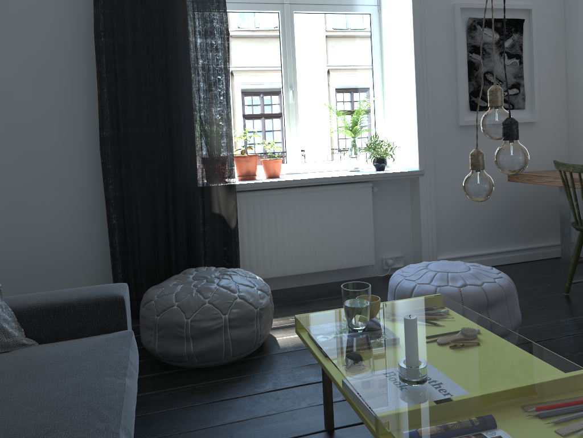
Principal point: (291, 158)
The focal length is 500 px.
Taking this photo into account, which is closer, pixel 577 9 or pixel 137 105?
pixel 137 105

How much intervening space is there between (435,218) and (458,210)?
21 centimetres

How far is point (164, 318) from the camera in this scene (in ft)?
7.51

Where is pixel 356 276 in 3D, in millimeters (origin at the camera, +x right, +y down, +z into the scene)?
(470, 855, 3647)

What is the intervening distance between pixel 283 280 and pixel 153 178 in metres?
1.18

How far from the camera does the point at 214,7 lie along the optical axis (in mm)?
3080

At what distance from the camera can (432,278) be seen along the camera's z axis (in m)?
2.31

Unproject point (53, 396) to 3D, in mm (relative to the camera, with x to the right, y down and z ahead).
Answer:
(-629, 626, 1327)

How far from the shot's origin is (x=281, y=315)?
297 centimetres

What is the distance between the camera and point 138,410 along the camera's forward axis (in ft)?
6.53

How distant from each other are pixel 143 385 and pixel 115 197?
1148 millimetres

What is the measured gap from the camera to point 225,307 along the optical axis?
230 cm

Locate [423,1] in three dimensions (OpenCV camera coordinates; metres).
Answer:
(0.94, -1.12, 3.59)

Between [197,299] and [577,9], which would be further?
[577,9]

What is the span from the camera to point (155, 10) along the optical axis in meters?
2.99

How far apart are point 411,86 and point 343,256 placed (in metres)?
1.32

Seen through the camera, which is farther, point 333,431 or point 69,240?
point 69,240

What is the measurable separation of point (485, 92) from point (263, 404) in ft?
9.15

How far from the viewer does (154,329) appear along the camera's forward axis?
232cm

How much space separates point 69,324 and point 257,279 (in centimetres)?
99

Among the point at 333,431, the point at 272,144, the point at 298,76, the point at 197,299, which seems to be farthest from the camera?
the point at 298,76

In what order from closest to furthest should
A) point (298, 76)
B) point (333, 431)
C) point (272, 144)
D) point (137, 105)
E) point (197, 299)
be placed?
point (333, 431) < point (197, 299) < point (137, 105) < point (272, 144) < point (298, 76)

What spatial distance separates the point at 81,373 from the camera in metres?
1.46
